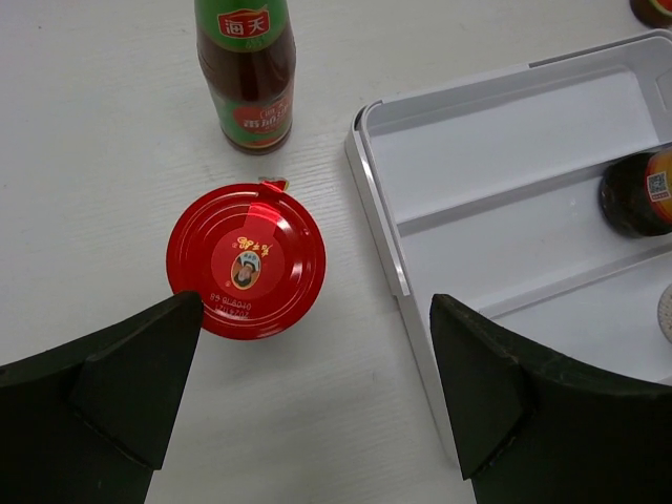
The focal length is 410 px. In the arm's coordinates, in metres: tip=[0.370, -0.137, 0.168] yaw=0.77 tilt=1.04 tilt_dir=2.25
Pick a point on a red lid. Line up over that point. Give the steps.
Red lid: pixel (246, 247)
Going straight down, the gripper lands at: (307, 304)
Gap right in the image ≈ -0.025 m
Gap up in the image ≈ 0.023 m
Image right, in the arm's axes = (cos(yaw), sin(yaw)) = (cos(0.77), sin(0.77)) = (0.718, 0.696)
Image up, in the arm's axes = (-sin(yaw), cos(yaw)) = (-0.696, 0.718)
Move = gap right × image right + gap up × image up = -0.025 × (0.718, 0.696) + 0.023 × (-0.696, 0.718) = (-0.034, -0.001) m
New position = tip + move = (0.370, -0.137) + (-0.034, -0.001) = (0.336, -0.138) m
Length of the move = √((-0.034)² + (-0.001)²) = 0.034 m
Lined up before moving (within 0.02 m)? 0.034 ≥ 0.02, so no
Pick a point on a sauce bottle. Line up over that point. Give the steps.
Sauce bottle: pixel (246, 37)
Going straight down, the gripper lands at: (307, 304)
Gap right in the image ≈ -0.028 m
Gap up in the image ≈ 0.116 m
Image right, in the arm's axes = (cos(yaw), sin(yaw)) = (cos(0.77), sin(0.77)) = (0.718, 0.696)
Image up, in the arm's axes = (-sin(yaw), cos(yaw)) = (-0.696, 0.718)
Move = gap right × image right + gap up × image up = -0.028 × (0.718, 0.696) + 0.116 × (-0.696, 0.718) = (-0.101, 0.064) m
New position = tip + move = (0.370, -0.137) + (-0.101, 0.064) = (0.269, -0.073) m
Length of the move = √((-0.101)² + 0.064²) = 0.120 m
Lined up before moving (within 0.02 m)? 0.120 ≥ 0.02, so no
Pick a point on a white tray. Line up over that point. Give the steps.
White tray: pixel (477, 170)
Going straight down, the gripper lands at: (307, 304)
Gap right in the image ≈ 0.143 m
Gap up in the image ≈ 0.108 m
Image right, in the arm's axes = (cos(yaw), sin(yaw)) = (cos(0.77), sin(0.77)) = (0.718, 0.696)
Image up, in the arm's axes = (-sin(yaw), cos(yaw)) = (-0.696, 0.718)
Move = gap right × image right + gap up × image up = 0.143 × (0.718, 0.696) + 0.108 × (-0.696, 0.718) = (0.028, 0.177) m
New position = tip + move = (0.370, -0.137) + (0.028, 0.177) = (0.398, 0.040) m
Length of the move = √(0.028² + 0.177²) = 0.179 m
Lined up before moving (within 0.02 m)? 0.179 ≥ 0.02, so no
